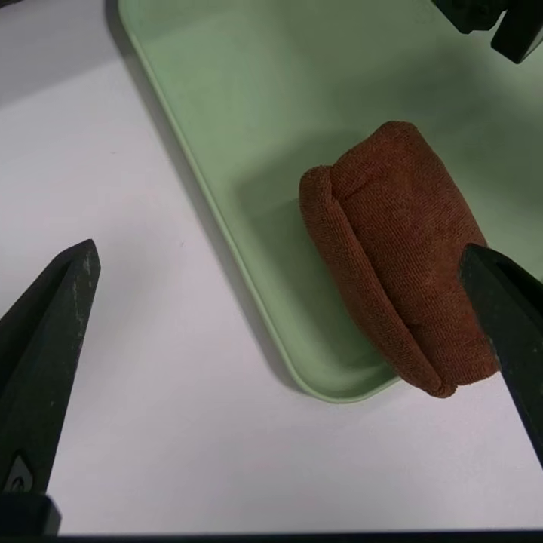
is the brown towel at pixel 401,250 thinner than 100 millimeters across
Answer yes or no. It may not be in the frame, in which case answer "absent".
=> yes
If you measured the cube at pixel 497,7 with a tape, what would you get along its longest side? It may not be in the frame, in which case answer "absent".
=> absent
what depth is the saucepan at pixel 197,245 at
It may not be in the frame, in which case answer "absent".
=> absent
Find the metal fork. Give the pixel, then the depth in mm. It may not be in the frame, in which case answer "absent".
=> absent
